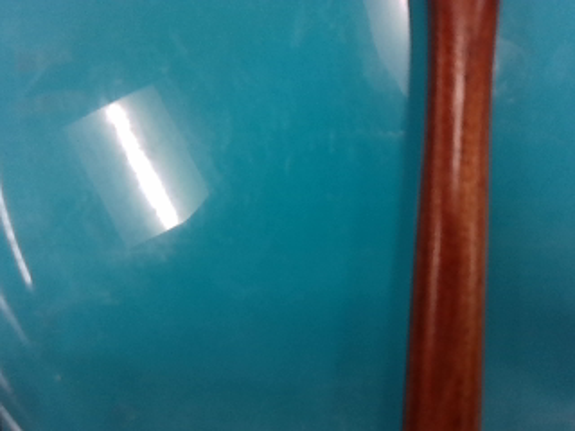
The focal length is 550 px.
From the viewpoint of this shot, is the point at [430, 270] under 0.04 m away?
No.
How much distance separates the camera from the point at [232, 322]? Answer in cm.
8.0 cm.
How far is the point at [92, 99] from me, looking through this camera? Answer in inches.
3.2 in.
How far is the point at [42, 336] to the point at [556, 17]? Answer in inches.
3.4 in.
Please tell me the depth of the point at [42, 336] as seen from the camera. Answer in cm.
8.0 cm.
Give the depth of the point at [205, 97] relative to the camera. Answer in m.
0.080 m.
